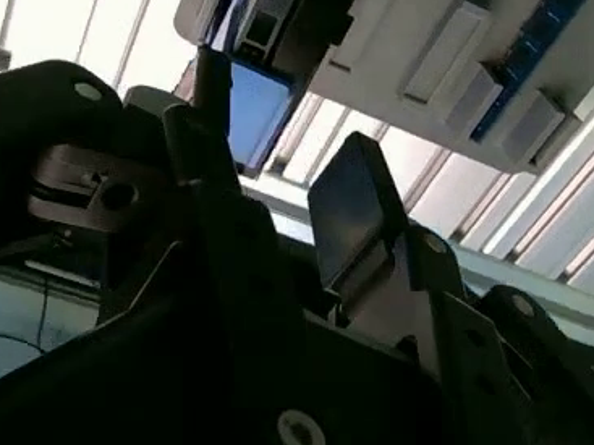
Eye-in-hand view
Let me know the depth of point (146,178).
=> Somewhere near 105mm.
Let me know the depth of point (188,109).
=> Somewhere near 117mm.
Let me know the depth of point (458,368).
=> Somewhere near 91mm.
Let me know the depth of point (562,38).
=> Somewhere near 315mm.
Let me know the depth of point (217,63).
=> Somewhere near 136mm.
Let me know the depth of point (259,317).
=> Somewhere near 80mm.
